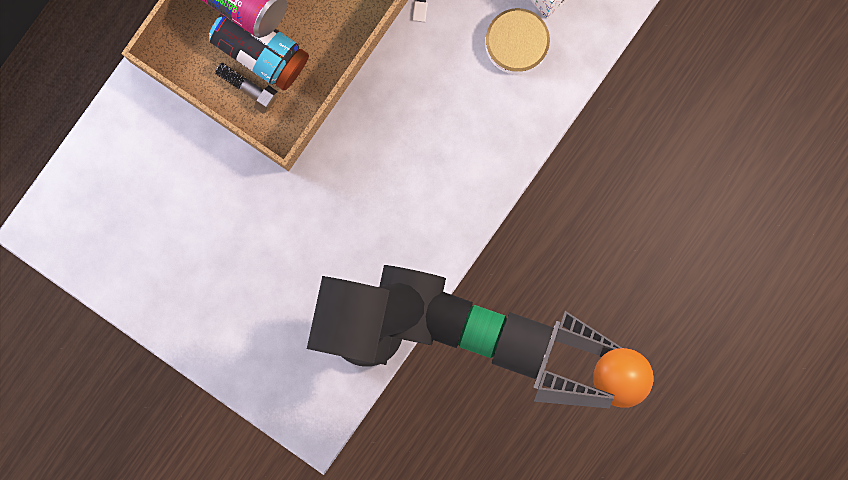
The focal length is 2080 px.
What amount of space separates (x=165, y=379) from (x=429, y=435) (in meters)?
0.464

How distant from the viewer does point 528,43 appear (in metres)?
2.758

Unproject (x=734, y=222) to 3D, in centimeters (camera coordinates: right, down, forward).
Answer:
(53.6, -3.0, 359.7)

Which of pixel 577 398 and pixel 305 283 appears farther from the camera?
pixel 305 283

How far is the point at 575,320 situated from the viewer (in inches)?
96.26

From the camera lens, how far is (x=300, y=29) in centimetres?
279.1

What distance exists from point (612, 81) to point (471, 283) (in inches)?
16.83

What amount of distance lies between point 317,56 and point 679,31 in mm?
1021

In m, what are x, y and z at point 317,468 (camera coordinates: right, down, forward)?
(-0.141, 0.303, 2.758)

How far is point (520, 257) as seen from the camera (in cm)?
359.3

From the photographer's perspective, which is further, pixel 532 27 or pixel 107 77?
pixel 107 77

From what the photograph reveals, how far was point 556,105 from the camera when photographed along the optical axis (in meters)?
2.788

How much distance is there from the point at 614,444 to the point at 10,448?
1036 mm

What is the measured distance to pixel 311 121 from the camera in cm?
271.1

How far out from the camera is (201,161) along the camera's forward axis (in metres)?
2.783

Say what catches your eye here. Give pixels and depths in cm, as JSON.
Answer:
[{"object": "jar", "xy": [261, 52], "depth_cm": 272.5}, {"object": "can", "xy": [517, 41], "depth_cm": 275.8}]

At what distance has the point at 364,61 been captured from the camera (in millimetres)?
2781

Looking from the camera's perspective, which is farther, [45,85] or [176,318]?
[45,85]
